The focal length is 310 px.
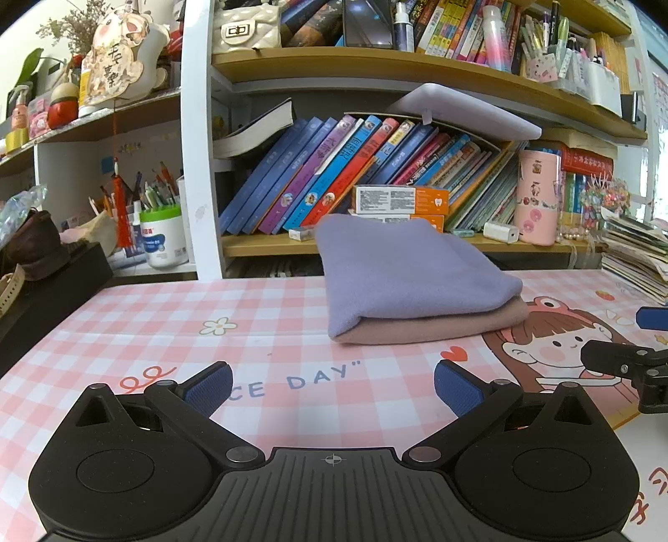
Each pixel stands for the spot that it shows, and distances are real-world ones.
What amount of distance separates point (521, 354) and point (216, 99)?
57.4cm

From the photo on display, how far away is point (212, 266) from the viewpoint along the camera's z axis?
1.376 ft

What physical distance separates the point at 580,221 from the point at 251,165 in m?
0.680

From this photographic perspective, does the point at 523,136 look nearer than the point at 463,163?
Yes

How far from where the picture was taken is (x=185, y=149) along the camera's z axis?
0.354 m

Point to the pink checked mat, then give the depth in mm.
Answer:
(259, 309), 337 mm

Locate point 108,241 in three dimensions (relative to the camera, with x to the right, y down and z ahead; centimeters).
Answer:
(-44.1, -9.1, 48.7)

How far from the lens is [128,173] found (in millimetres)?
609

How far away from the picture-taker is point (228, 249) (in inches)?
17.05

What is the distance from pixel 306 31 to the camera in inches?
14.29

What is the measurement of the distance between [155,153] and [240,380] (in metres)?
0.646

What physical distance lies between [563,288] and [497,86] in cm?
35.0

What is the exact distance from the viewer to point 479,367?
0.230 m

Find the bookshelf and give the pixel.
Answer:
(267, 246)

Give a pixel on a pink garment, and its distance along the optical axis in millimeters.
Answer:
(439, 327), 262 millimeters

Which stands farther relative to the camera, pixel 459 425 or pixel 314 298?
pixel 314 298

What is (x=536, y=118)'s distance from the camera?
0.484m

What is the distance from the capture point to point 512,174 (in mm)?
475

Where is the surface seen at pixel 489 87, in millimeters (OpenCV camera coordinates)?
(268, -347, 408)

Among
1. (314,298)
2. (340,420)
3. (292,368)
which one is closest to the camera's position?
(340,420)
